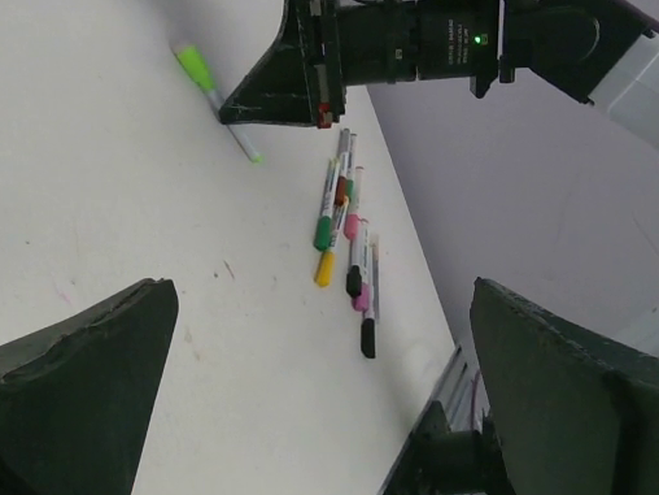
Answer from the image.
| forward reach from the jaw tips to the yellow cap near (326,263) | 205 millimetres |
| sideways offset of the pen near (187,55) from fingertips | 105 millimetres left |
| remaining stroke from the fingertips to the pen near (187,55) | 267 millimetres |
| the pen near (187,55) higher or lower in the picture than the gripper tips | higher |
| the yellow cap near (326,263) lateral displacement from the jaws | 3 millimetres right |
